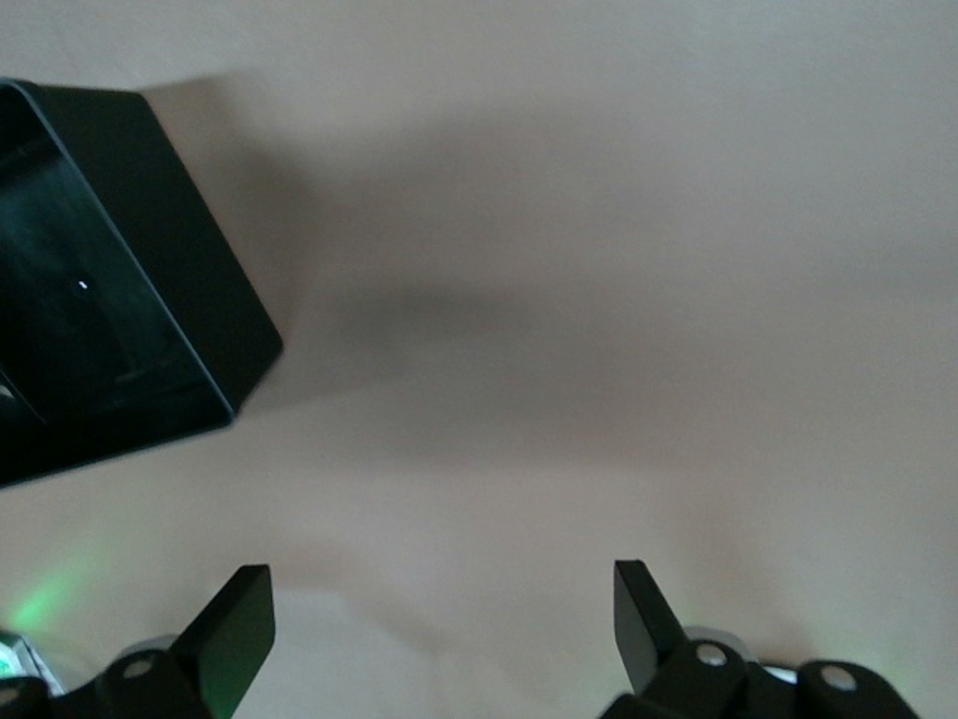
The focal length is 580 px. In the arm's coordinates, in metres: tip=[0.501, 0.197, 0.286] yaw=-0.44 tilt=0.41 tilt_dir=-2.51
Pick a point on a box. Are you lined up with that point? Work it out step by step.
Box: pixel (142, 270)
Spot straight below the gripper: (544, 264)
Error right in the picture ≈ -0.233 m
Error up in the picture ≈ 0.021 m
Picture right, in the arm's axes = (cos(yaw), sin(yaw)) = (cos(-0.44), sin(-0.44)) = (0.905, -0.426)
Picture up, in the arm's axes = (-sin(yaw), cos(yaw)) = (0.426, 0.905)
Move = error right × picture right + error up × picture up = -0.233 × (0.905, -0.426) + 0.021 × (0.426, 0.905) = (-0.202, 0.118) m
Target = tip + move = (0.501, 0.197) + (-0.202, 0.118) = (0.299, 0.315) m
Distance to move = √((-0.202)² + 0.118²) = 0.234 m
Lined up (within 0.02 m)? 0.234 ≥ 0.02, so no
